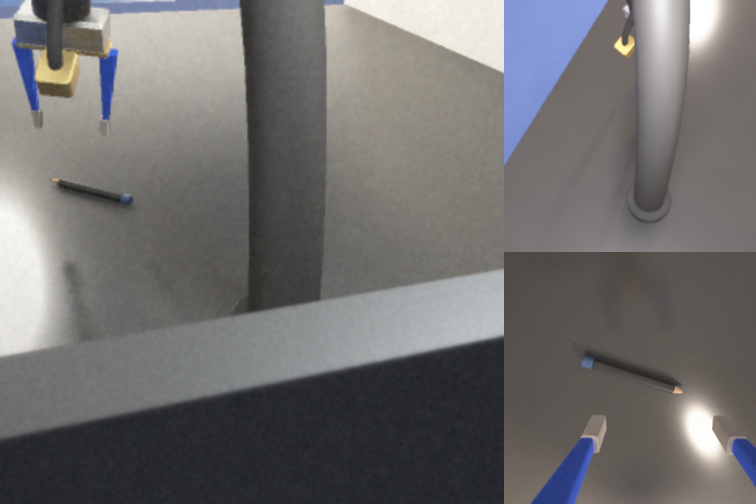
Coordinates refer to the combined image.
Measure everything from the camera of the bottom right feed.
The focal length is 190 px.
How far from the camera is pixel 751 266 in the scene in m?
0.137

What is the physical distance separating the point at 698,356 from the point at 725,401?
0.076 m

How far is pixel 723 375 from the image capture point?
0.194 m

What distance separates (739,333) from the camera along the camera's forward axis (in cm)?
16.8

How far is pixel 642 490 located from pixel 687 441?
0.494 ft

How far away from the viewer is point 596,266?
0.449 ft

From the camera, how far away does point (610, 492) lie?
339 millimetres

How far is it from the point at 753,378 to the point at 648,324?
132 millimetres

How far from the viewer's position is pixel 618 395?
0.208 m

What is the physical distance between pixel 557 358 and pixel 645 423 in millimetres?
129

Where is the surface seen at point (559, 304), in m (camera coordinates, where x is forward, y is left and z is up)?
(0.152, 0.056, 0.059)

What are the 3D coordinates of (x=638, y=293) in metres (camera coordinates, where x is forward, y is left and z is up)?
(0.148, -0.007, 0.067)

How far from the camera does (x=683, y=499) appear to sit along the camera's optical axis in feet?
1.196

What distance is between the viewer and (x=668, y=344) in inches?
6.80

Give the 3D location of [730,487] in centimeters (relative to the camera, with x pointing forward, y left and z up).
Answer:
(34.2, -18.8, -20.5)

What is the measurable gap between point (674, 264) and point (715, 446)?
242 mm

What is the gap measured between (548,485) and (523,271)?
0.474 feet

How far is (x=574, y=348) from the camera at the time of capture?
0.174 metres
